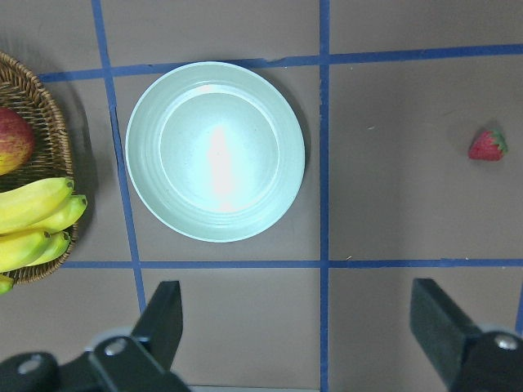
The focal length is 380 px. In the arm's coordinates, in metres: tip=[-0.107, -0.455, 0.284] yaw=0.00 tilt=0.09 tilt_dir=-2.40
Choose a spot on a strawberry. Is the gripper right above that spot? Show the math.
Strawberry: pixel (489, 147)
Where the gripper would land: (300, 166)
Gap right in the picture ≈ 0.192 m
Gap up in the picture ≈ 0.020 m
Picture right, in the arm's axes = (cos(yaw), sin(yaw)) = (cos(0.00), sin(0.00)) = (1.000, 0.000)
Picture up, in the arm's axes = (-sin(yaw), cos(yaw)) = (0.000, 1.000)
Move = gap right × picture right + gap up × picture up = 0.192 × (1.000, 0.000) + 0.020 × (0.000, 1.000) = (0.192, 0.020) m
Goal = tip + move = (-0.107, -0.455) + (0.192, 0.020) = (0.085, -0.435) m
Length of the move = √(0.192² + 0.020²) = 0.193 m
Lined up (within 0.02 m)? 0.193 ≥ 0.02, so no
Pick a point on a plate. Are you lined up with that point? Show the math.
Plate: pixel (215, 151)
Where the gripper would land: (300, 166)
Gap right in the picture ≈ -0.095 m
Gap up in the picture ≈ 0.015 m
Picture right, in the arm's axes = (cos(yaw), sin(yaw)) = (cos(0.00), sin(0.00)) = (1.000, 0.000)
Picture up, in the arm's axes = (-sin(yaw), cos(yaw)) = (0.000, 1.000)
Move = gap right × picture right + gap up × picture up = -0.095 × (1.000, 0.000) + 0.015 × (0.000, 1.000) = (-0.095, 0.015) m
Goal = tip + move = (-0.107, -0.455) + (-0.095, 0.015) = (-0.202, -0.440) m
Length of the move = √((-0.095)² + 0.015²) = 0.096 m
Lined up (within 0.02 m)? 0.096 ≥ 0.02, so no
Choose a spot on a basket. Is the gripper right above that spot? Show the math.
Basket: pixel (24, 94)
Where the gripper would land: (300, 166)
Gap right in the picture ≈ -0.308 m
Gap up in the picture ≈ 0.083 m
Picture right, in the arm's axes = (cos(yaw), sin(yaw)) = (cos(0.00), sin(0.00)) = (1.000, 0.000)
Picture up, in the arm's axes = (-sin(yaw), cos(yaw)) = (0.000, 1.000)
Move = gap right × picture right + gap up × picture up = -0.308 × (1.000, 0.000) + 0.083 × (0.000, 1.000) = (-0.308, 0.083) m
Goal = tip + move = (-0.107, -0.455) + (-0.308, 0.083) = (-0.415, -0.372) m
Length of the move = √((-0.308)² + 0.083²) = 0.319 m
Lined up (within 0.02 m)? 0.319 ≥ 0.02, so no
